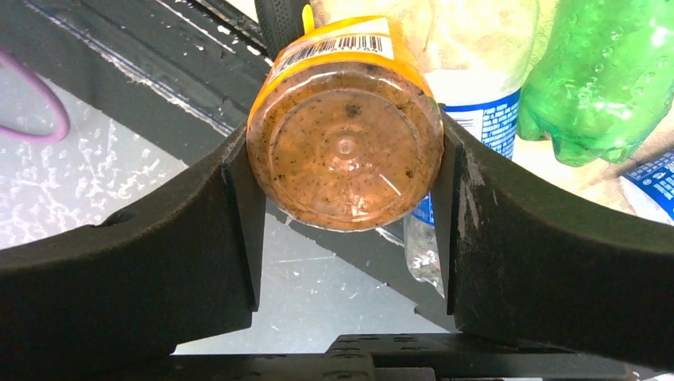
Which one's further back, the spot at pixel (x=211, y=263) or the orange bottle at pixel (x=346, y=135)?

orange bottle at pixel (x=346, y=135)

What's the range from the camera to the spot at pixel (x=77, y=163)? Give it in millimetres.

260

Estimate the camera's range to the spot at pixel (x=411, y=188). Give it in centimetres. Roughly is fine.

11

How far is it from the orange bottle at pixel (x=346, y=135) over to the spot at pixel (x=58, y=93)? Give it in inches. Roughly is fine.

10

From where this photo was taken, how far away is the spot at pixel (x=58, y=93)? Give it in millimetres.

251

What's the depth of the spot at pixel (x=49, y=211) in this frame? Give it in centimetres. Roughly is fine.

27

